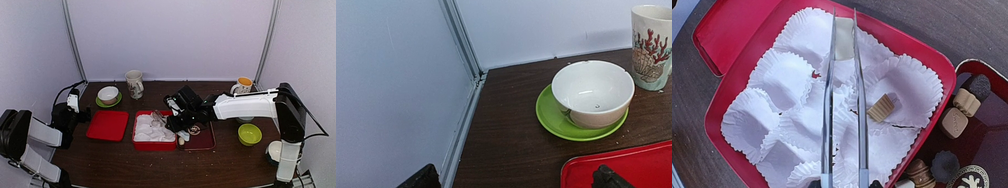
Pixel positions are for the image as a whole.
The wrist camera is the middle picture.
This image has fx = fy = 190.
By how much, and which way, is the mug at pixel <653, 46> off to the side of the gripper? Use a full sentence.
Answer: Seen from the wrist camera, the mug at pixel <653, 46> is offset from the fingertips by 21.5 centimeters to the right.
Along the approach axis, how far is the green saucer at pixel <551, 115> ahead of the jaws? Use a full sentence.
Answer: Along where the gripper points, the separation between its tips and the green saucer at pixel <551, 115> is 17.8 centimeters.
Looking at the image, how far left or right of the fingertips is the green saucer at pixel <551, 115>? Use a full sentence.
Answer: For the fingers to line up with the green saucer at pixel <551, 115>, the hand should shift 5.6 centimeters to the right.
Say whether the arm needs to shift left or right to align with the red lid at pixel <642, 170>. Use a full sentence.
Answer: The side of the gripper that the red lid at pixel <642, 170> is on is the right.
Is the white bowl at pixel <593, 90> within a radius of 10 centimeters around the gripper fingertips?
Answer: no
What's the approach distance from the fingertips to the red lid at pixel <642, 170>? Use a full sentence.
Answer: Measured along the approach axis, the fingertips are short of the red lid at pixel <642, 170> by 5.5 centimeters.
